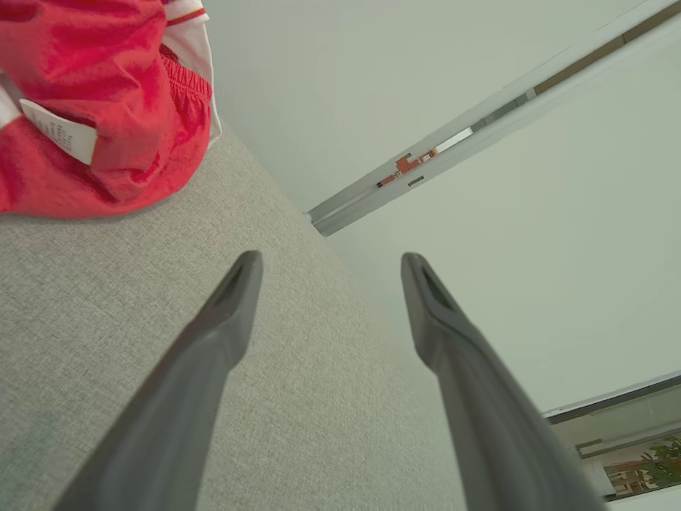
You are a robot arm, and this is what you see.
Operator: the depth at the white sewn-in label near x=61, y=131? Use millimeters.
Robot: 148
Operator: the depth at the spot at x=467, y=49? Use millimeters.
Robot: 604
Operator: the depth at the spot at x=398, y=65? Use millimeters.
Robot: 623
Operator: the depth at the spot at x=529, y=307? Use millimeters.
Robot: 930
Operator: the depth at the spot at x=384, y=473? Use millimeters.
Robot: 331
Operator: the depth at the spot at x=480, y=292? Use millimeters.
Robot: 906
